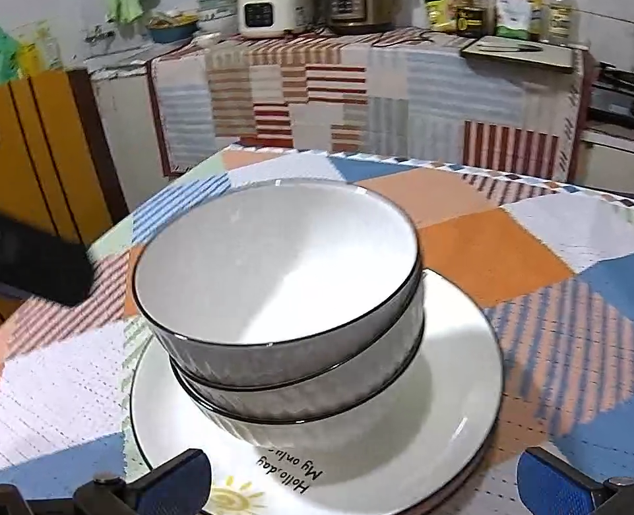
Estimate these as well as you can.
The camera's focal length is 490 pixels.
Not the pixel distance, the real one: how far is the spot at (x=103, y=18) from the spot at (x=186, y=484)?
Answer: Looks like 2.582 meters.
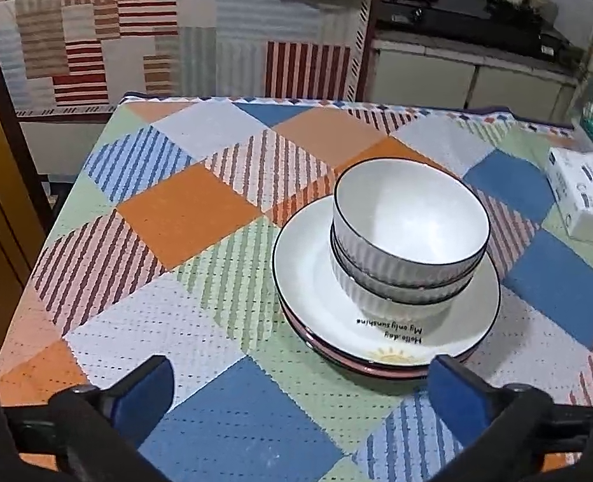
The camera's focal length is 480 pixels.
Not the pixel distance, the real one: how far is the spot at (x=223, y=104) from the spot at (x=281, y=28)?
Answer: Looks like 0.754 meters.
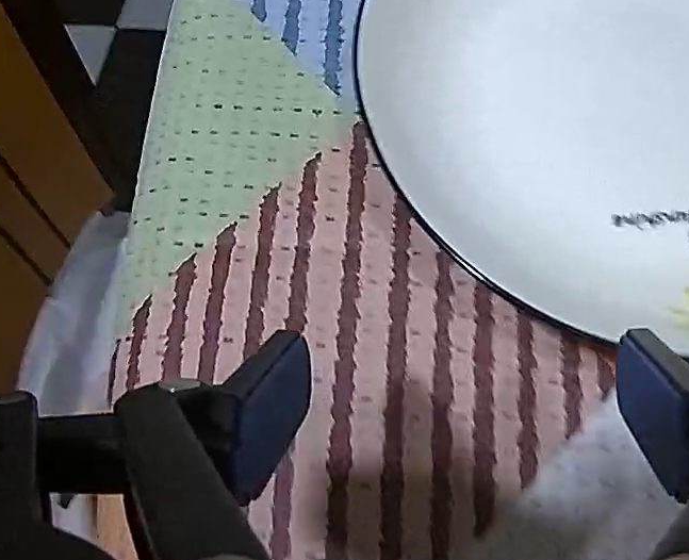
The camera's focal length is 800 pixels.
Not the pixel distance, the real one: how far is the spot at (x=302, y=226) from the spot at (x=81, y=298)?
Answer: Looks like 0.349 meters.
